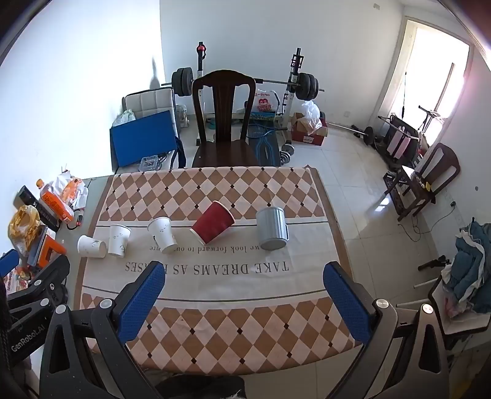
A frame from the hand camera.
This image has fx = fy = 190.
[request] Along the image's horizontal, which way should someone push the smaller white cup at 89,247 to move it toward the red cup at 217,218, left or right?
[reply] Right
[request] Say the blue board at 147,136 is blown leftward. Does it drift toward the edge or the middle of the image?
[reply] The edge
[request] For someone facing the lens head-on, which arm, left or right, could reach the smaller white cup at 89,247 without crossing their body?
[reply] Right
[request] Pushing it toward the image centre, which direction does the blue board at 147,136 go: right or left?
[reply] Right
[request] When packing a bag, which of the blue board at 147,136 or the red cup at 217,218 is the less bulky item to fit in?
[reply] The red cup
